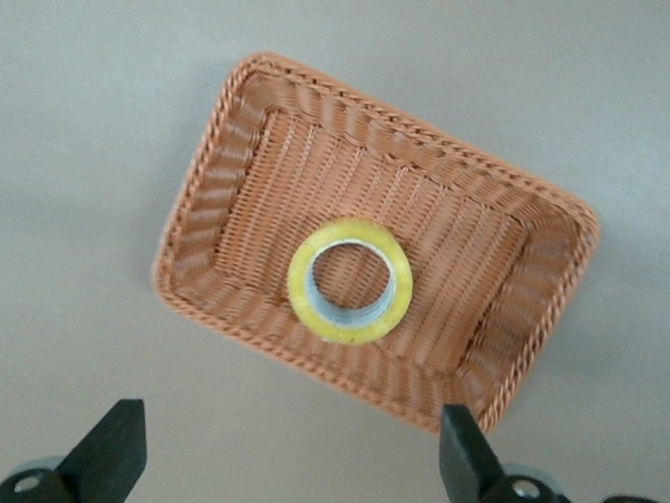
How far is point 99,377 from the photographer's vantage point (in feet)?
1.78

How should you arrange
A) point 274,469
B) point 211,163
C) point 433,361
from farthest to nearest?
point 274,469 → point 433,361 → point 211,163

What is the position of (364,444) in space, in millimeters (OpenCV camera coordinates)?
(32, 206, 543)

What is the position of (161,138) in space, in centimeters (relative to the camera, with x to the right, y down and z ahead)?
(-17.2, -11.3, 49.2)

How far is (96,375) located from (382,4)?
0.48 meters

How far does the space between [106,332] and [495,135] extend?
0.45 m

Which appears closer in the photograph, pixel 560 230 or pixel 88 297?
pixel 560 230

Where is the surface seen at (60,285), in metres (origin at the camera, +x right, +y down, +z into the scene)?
(-0.292, 0.037, 0.526)

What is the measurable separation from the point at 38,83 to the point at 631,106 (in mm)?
573

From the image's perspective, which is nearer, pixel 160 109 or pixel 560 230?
pixel 560 230

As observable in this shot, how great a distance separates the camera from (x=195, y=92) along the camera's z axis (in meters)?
0.48

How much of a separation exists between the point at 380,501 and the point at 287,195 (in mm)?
348

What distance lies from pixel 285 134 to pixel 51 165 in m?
0.24

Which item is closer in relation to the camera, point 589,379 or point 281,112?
point 281,112

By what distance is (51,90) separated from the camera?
488 mm

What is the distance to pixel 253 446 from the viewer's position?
21.65 inches

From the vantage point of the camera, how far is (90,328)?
534mm

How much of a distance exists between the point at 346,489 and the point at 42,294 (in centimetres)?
39.1

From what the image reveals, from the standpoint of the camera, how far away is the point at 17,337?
54.0cm

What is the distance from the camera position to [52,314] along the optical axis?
1.748 ft

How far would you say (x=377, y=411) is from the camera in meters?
0.54

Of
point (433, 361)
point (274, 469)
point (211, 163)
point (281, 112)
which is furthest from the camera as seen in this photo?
point (274, 469)

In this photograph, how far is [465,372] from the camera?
0.51 m
